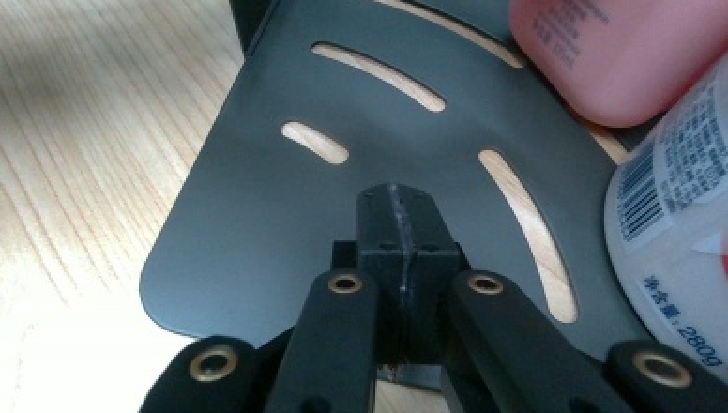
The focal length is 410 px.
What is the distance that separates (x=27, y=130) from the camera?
13.0cm

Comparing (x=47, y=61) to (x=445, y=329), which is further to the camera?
(x=47, y=61)

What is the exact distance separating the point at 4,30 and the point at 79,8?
28 millimetres

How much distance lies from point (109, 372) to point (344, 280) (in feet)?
0.23

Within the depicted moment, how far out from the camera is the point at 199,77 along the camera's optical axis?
0.14 meters

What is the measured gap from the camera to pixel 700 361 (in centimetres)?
9.1

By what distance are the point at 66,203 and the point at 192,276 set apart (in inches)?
1.88

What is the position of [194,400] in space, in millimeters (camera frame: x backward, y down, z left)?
(-49, 24, 21)

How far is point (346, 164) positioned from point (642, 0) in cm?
8.9

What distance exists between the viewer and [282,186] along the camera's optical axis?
0.403 ft

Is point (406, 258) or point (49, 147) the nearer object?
point (406, 258)

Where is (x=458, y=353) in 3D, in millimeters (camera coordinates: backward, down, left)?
(-67, 24, -15)

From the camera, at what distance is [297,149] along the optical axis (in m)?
0.13

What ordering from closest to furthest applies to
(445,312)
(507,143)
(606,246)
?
(445,312) < (606,246) < (507,143)

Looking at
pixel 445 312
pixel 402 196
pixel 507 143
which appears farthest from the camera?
pixel 507 143

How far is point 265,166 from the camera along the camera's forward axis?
0.415 feet

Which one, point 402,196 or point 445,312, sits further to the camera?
point 402,196

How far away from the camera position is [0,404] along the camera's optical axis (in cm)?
9.1

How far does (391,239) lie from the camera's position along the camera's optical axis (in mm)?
77

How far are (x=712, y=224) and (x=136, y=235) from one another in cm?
13.6

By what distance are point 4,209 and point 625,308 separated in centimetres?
17.6

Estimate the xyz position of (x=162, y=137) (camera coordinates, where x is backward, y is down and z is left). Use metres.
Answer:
(-0.131, -0.022, 0.066)

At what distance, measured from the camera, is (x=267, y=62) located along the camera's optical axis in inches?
5.89
